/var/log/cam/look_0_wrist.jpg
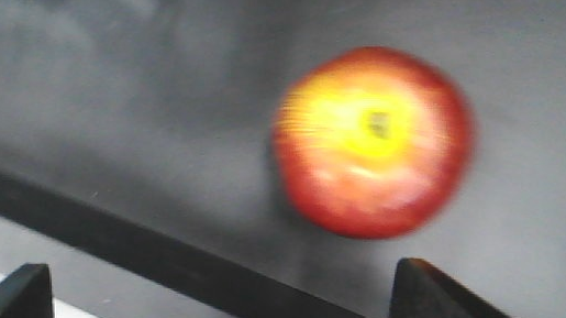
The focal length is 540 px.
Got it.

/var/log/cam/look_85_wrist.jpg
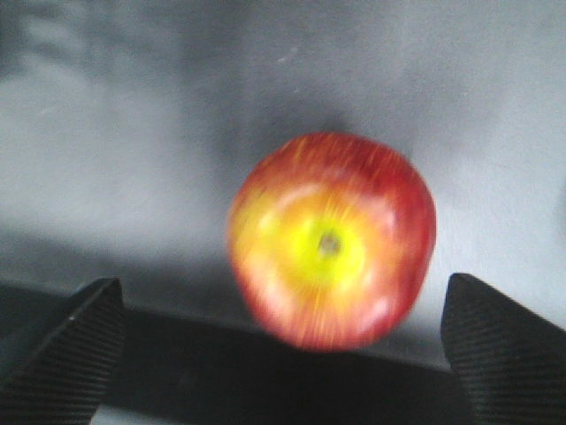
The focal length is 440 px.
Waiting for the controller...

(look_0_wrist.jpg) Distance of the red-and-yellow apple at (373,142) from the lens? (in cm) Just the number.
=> 19.7
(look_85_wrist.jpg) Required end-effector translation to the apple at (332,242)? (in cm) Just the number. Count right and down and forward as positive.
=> [+1.4, -1.2, +1.6]
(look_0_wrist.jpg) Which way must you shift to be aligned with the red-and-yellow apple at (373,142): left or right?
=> right
